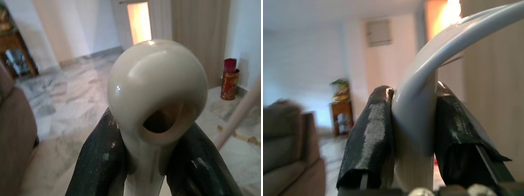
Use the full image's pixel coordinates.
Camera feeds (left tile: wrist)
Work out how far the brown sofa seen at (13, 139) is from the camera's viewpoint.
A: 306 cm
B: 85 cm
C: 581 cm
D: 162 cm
B
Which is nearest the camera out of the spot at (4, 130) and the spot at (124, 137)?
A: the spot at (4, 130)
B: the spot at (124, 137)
B
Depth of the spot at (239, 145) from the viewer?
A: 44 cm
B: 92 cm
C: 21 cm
B
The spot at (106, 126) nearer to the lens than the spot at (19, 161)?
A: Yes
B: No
A
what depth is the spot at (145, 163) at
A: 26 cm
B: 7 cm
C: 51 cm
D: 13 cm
B
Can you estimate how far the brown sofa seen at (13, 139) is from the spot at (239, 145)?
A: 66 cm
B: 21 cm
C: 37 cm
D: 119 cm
D
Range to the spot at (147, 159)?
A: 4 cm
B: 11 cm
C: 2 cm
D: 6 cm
D
